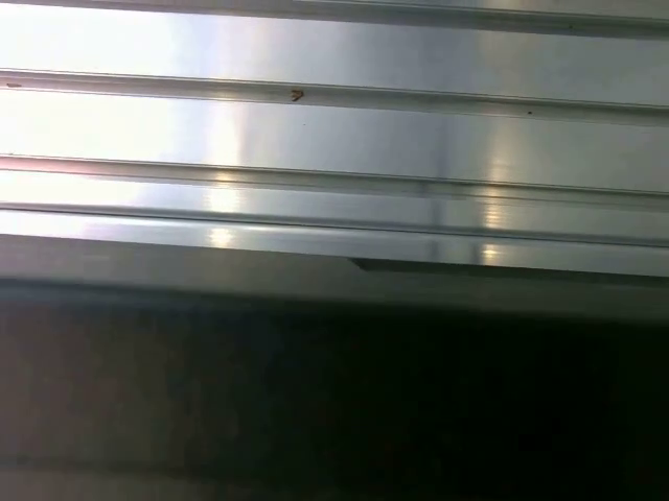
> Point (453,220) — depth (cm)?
20.4 cm or so.
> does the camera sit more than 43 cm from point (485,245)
no
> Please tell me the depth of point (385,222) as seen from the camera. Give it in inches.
Maybe 8.0 in.
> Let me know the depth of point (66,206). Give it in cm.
It's 20.0 cm away.
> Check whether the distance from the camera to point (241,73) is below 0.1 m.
no
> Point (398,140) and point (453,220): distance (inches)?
Close to 1.9 in.
